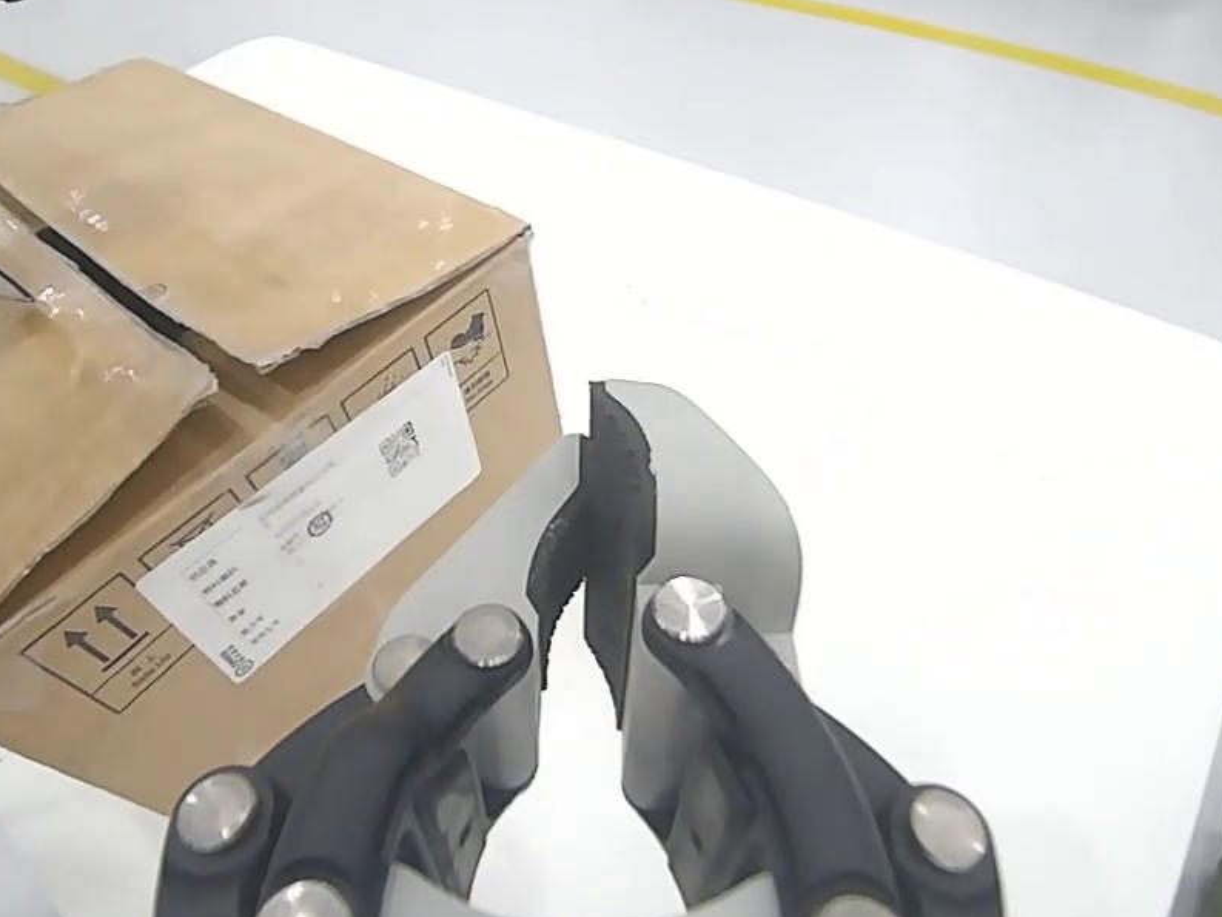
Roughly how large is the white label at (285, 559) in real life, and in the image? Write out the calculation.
Actual size ~ 12.5 cm
Edges: (185, 635), (468, 423)
Size in pixels = sqrt((468 - 185)**2 + (635 - 423)**2) = 354 px
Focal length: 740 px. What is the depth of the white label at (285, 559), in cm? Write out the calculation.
Depth = focal length * actual size / size in pixels = 740 * 12.5 / 354 = 26.1 cm
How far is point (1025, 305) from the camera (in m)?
0.45
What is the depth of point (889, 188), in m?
1.55
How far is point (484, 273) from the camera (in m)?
0.27
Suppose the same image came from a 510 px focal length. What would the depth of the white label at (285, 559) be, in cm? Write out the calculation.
Depth = focal length * actual size / size in pixels = 510 * 12.5 / 354 = 18.0 cm
